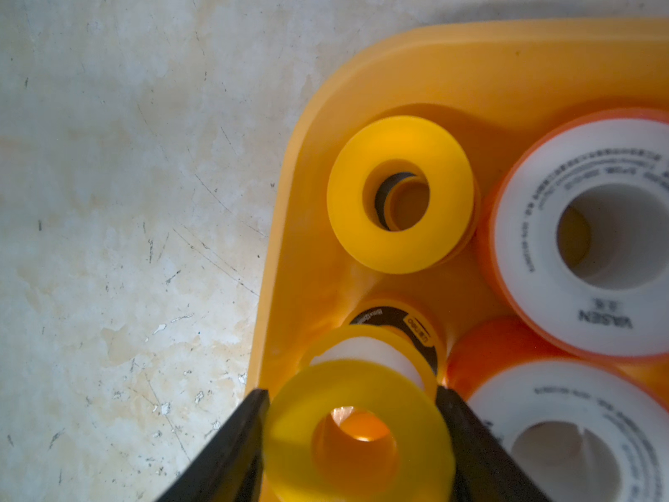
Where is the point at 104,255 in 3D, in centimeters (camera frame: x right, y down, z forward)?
(-18.3, 0.3, 23.0)

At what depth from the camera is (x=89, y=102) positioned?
0.770 feet

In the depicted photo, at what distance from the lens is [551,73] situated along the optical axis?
86 millimetres

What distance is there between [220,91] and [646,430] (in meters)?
0.252

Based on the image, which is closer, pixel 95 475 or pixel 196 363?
pixel 196 363

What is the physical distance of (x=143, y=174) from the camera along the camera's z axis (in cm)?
21.6

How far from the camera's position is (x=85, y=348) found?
238 millimetres

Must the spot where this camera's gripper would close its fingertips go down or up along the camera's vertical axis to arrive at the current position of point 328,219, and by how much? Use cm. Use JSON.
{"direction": "up", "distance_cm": 6.2}

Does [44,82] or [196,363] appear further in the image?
[44,82]

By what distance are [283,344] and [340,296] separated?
0.151 feet

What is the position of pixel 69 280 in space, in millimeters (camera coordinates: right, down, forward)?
(-224, 23, 244)

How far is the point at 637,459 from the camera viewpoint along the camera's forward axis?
81mm

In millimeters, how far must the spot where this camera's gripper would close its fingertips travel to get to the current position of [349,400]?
24

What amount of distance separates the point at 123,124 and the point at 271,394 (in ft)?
0.753

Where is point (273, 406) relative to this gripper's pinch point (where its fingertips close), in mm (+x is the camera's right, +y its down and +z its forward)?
(-20, -8, -16)

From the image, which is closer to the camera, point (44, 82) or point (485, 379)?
point (485, 379)

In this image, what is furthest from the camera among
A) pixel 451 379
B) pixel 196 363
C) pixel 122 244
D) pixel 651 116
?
pixel 122 244

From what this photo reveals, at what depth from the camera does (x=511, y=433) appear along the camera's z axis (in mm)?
92

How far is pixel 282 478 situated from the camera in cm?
7.6

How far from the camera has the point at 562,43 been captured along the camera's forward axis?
0.077 meters

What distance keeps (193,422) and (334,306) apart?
0.139 meters

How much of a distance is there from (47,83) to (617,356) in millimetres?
415

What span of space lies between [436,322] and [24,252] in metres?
0.357

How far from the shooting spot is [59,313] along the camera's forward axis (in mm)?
248

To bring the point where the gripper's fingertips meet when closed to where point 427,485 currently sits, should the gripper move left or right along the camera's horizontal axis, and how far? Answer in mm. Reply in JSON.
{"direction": "right", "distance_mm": 20}

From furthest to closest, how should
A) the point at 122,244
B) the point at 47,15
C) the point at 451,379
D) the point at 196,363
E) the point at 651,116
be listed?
the point at 47,15 → the point at 122,244 → the point at 196,363 → the point at 451,379 → the point at 651,116

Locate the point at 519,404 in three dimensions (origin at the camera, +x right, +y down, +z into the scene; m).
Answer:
(0.061, 0.047, 0.091)
